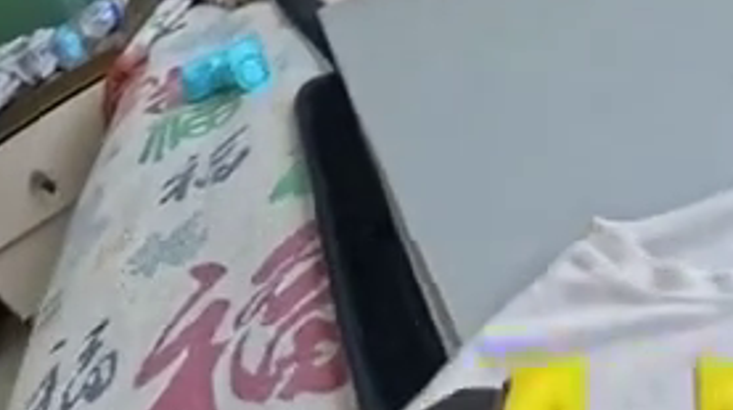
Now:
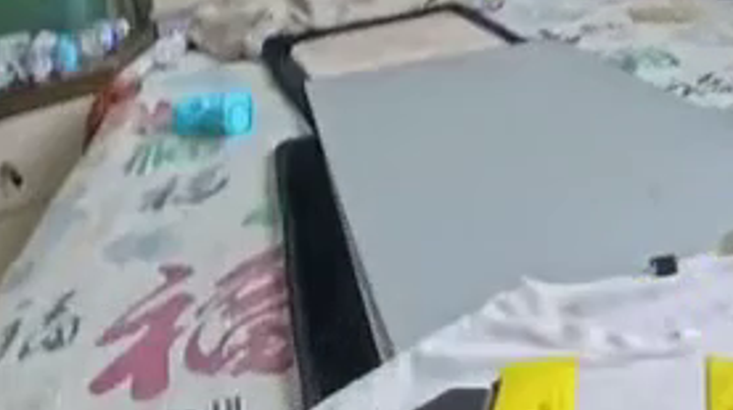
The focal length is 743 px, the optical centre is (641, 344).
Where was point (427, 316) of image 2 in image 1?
[492, 288]
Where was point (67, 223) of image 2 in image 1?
[90, 237]
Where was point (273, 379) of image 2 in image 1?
[329, 400]
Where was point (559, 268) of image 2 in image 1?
[642, 196]
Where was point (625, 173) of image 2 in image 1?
[698, 51]
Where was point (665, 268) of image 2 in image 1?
out of view
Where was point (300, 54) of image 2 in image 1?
out of view
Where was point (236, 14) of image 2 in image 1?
out of view
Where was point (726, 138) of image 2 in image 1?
out of view
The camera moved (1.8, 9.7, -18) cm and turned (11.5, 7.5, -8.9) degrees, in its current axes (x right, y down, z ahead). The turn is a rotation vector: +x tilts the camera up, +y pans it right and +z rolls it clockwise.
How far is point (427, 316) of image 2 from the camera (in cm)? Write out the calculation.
Same point in image 1: (492, 288)
Lens distortion: small
Corrected for the turn = (492, 288) rotated by (-11.5, -7.5, 8.9) degrees = (386, 407)
Shift in y = 407 - 316 = 91 px
Pixels from centre = 407 - 344 = 63 px
Depth = (focal length * move down - pixels from centre * move ahead) / shift = (743 * 9.7 - 63 * (-18)) / 91 = (7207.1 - (-1134)) / 91 = 8341.1 / 91 = 91.7 cm
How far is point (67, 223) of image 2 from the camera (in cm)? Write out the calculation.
Same point in image 1: (90, 237)
Lens distortion: too large to triangulate
Depth ~ 128.1 cm
